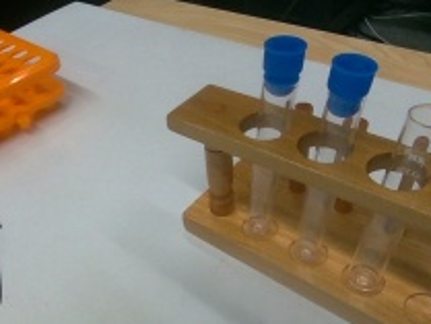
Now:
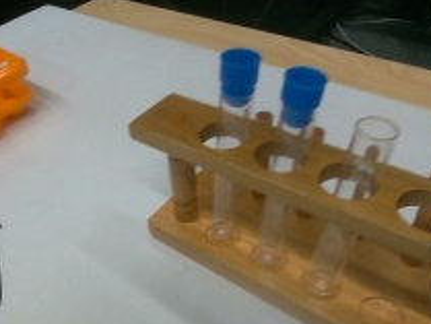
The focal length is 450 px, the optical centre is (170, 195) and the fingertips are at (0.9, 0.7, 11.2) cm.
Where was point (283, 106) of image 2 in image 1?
[330, 94]
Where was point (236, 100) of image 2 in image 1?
[279, 89]
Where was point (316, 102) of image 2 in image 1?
[366, 89]
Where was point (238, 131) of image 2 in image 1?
[279, 121]
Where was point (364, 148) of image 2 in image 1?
[413, 138]
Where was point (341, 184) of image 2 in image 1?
[388, 176]
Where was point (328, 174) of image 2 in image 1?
[376, 165]
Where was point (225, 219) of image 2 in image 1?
[262, 213]
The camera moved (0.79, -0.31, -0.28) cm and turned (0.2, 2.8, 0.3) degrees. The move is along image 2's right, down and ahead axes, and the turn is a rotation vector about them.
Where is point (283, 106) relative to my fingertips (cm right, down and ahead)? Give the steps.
In image 1: (330, 94)
Lens distortion: small
Without the rotation = (330, 94) rotated by (-0.2, -2.8, -0.3) degrees = (305, 96)
Shift in x = 305 − 283 = 22 px
Pixels from centre = 305 − 170 = 135 px
Depth = (focal length × move right − pixels from centre × move ahead) / shift = (450 × 0.79 − 135 × (-0.28)) / 22 = (355.5 − (-37.8)) / 22 = 393.3 / 22 = 17.9 cm
Right of the camera = (x − centre x) × depth / focal length = (283 − 170) × 17.9 / 450 = 4.5 cm
Down from the camera = (y − centre y) × depth / focal length = (106 − 195) × 17.9 / 450 = -3.5 cm
Offset = (right, down, depth) − fingertips = (4.5, -3.5, 17.9) − (0.9, 0.7, 11.2) = (3.6, -4.2, 6.7) cm
Would the fingertips close on that exact spot? no
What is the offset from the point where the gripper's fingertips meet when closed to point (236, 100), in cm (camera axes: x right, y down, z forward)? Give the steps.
In image 1: (279, 89)
Lens distortion: small, but the point shifts too little to triangulate reliably
Estimated depth ≈ 18.4 cm
Right of the camera = (x − centre x) × depth / focal length = (236 − 170) × 18.4 / 450 = 2.7 cm
Down from the camera = (y − centre y) × depth / focal length = (100 − 195) × 18.4 / 450 = -3.9 cm
Offset = (right, down, depth) − fingertips = (2.7, -3.9, 18.4) − (0.9, 0.7, 11.2) = (1.8, -4.6, 7.2) cm
Would the fingertips close on that exact spot? no
